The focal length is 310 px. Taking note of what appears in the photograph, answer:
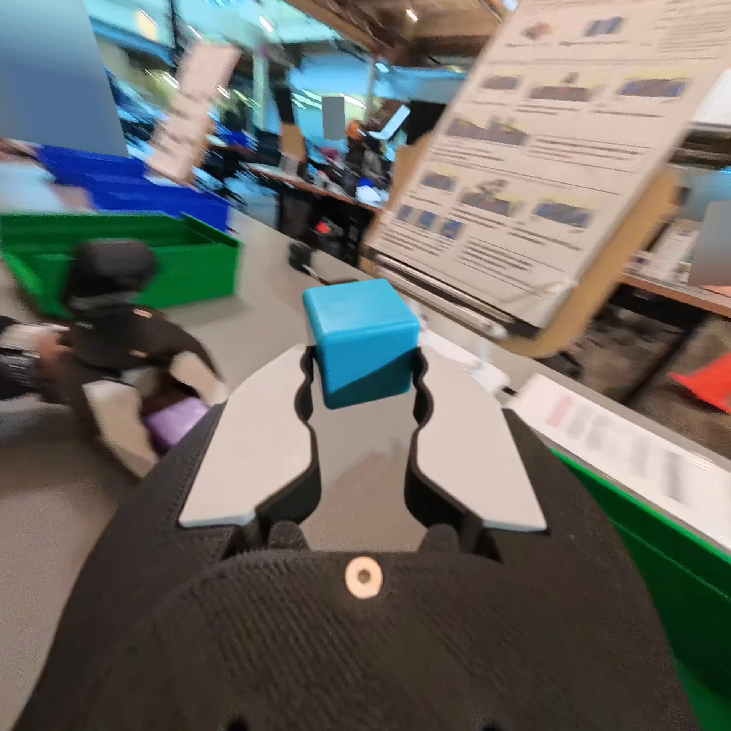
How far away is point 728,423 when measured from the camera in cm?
199.6

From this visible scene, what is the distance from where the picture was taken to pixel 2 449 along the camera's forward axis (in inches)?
10.98

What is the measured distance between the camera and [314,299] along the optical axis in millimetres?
131

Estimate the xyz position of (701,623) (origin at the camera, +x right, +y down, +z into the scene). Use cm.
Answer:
(25.0, 19.2, 22.8)

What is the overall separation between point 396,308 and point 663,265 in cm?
186.6

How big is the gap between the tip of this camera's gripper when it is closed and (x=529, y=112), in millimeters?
442

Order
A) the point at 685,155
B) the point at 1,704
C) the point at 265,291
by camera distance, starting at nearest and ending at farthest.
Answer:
the point at 1,704, the point at 265,291, the point at 685,155

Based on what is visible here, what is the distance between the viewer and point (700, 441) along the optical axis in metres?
1.762

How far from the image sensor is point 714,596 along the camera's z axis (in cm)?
21.9

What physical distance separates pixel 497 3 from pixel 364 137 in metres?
3.881

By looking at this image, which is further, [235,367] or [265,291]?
[265,291]

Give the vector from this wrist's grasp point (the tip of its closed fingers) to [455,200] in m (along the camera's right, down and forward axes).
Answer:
(0.123, -0.217, 0.272)

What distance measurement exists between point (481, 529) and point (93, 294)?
27.8 cm

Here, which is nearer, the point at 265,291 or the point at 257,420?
the point at 257,420

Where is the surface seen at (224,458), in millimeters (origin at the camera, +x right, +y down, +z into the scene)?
(-35, 23, 75)

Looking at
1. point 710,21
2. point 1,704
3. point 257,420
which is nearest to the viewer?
point 257,420

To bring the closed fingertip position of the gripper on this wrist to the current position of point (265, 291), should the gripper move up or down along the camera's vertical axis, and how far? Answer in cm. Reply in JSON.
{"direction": "up", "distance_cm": 15.2}

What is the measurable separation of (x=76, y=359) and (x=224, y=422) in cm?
23.2

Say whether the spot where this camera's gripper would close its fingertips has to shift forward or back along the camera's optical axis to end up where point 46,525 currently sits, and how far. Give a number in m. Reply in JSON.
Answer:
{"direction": "forward", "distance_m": 0.092}

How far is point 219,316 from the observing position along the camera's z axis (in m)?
0.539

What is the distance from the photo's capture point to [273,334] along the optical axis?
20.63 inches

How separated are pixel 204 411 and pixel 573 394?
0.580 metres

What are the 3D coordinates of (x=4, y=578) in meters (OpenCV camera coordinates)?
(-0.245, 0.145, 0.208)

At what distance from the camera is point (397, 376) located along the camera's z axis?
0.435ft

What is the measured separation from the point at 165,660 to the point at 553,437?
498 mm

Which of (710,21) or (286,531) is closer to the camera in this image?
(286,531)

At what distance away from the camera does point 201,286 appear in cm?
54.7
